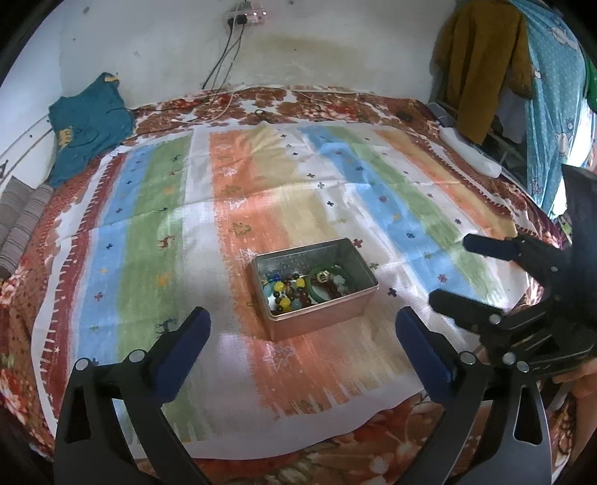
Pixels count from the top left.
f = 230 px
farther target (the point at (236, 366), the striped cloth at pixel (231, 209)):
striped cloth at pixel (231, 209)
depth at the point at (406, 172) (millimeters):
638
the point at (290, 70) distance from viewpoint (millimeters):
877
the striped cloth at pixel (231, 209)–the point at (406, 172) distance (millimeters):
530
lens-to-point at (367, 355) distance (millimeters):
262
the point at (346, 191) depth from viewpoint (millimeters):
499
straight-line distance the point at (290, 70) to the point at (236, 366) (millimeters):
1183
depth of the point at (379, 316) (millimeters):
308
